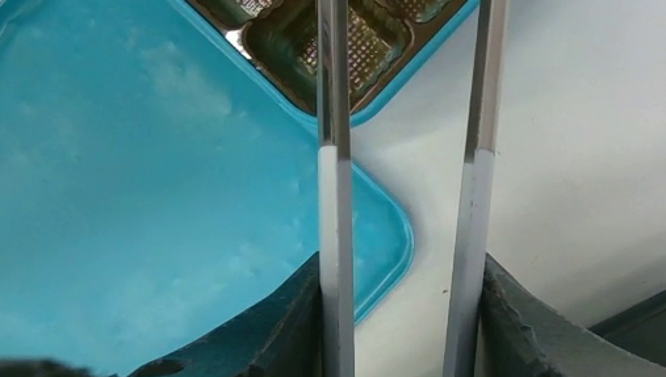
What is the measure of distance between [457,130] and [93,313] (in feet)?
0.57

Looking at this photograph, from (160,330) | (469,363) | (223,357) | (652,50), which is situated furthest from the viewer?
(160,330)

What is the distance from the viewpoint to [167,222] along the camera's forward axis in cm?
24.7

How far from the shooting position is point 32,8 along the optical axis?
24.0cm

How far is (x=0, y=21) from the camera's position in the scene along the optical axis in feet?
0.79

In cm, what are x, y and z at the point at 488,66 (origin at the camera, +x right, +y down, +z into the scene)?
(3.3, -2.6, 11.6)

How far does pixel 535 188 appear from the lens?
0.23 m

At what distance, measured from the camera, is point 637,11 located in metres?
0.22

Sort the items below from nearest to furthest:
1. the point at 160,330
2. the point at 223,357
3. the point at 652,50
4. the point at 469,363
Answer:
the point at 223,357
the point at 469,363
the point at 652,50
the point at 160,330

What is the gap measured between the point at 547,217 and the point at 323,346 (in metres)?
0.16

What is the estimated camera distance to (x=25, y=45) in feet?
0.80

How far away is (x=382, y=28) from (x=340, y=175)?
0.13 m

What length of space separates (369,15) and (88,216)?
14.2 cm

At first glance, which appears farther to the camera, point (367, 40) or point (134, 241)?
point (134, 241)

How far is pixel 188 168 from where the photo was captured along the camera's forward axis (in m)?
0.24

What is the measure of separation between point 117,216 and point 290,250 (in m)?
0.07

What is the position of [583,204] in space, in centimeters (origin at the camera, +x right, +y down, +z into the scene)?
(10.8, 0.7, 23.3)

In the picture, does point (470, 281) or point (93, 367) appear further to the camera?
point (93, 367)

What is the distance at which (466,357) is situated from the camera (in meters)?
0.11

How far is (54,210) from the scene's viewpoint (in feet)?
0.82

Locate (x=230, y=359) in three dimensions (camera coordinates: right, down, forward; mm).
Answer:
(-14, 23, 79)

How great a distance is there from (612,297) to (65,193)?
0.781 ft

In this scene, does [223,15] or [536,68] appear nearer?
[223,15]
